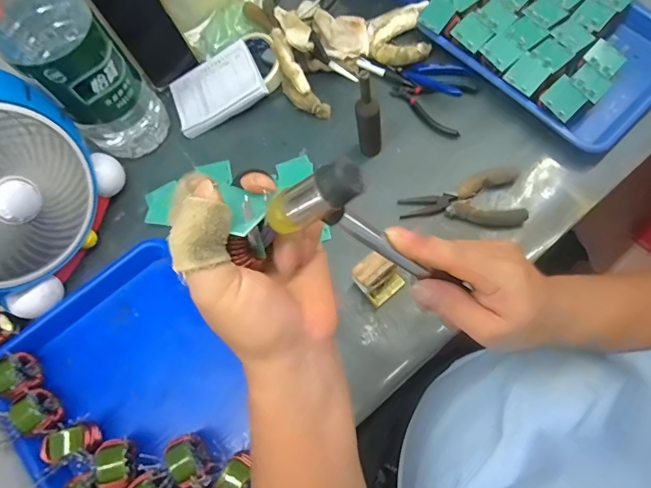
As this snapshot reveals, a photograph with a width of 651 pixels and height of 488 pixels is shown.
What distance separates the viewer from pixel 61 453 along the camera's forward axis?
1.533ft

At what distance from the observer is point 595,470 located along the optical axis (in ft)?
0.718

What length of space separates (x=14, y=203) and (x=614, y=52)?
725 millimetres

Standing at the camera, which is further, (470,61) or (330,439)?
(470,61)

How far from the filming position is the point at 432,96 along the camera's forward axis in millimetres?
600

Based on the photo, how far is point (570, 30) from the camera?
54.2cm

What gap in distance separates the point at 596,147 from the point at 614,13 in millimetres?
191

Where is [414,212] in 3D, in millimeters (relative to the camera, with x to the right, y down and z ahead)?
(117, -40, 535)

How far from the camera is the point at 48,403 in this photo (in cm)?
50.8

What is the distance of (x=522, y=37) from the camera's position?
54.9cm

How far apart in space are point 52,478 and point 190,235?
40.6 cm

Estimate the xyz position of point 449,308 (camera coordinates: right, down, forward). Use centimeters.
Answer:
(9.1, 4.7, 29.4)

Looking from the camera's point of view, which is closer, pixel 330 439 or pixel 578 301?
pixel 330 439

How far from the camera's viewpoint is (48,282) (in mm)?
538

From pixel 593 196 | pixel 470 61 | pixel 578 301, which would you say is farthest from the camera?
pixel 470 61

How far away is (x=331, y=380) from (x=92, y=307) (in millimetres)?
398

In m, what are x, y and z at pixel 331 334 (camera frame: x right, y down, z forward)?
(0.005, 0.060, 0.276)

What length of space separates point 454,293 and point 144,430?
0.397 m

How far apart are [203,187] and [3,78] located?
0.359m

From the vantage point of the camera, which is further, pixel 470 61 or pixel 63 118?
pixel 470 61

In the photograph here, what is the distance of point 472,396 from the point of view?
35.5 cm

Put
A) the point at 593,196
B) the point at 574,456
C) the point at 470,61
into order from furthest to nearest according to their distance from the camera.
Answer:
the point at 470,61, the point at 593,196, the point at 574,456

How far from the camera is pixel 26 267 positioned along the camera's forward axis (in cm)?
50.7
